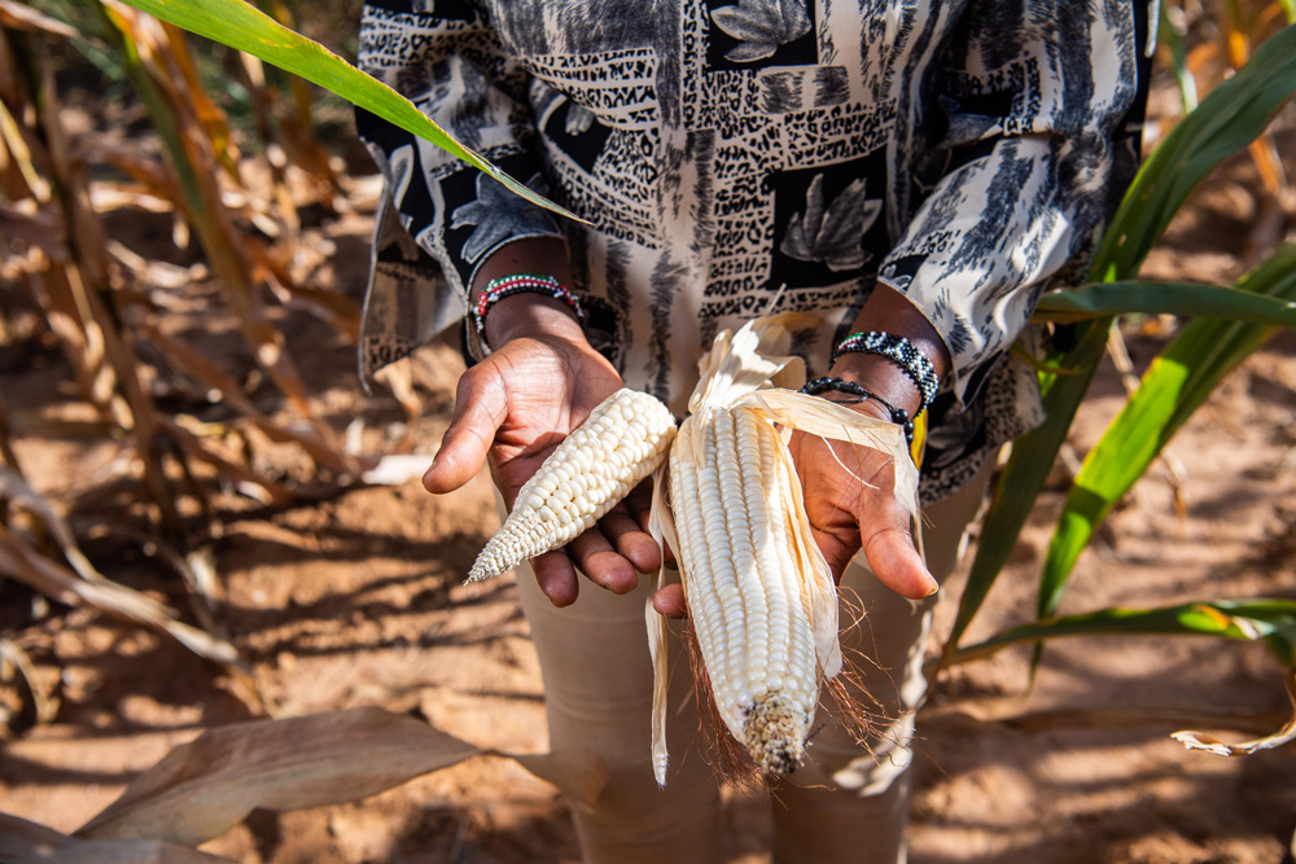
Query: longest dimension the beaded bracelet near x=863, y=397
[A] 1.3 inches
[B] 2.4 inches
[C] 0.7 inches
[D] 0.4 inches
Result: B
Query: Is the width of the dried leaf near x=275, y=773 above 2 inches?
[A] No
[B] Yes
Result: B
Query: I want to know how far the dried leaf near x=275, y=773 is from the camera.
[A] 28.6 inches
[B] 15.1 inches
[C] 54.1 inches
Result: A
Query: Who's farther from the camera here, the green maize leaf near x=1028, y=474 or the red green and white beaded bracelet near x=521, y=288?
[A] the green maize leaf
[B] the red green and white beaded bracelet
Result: A
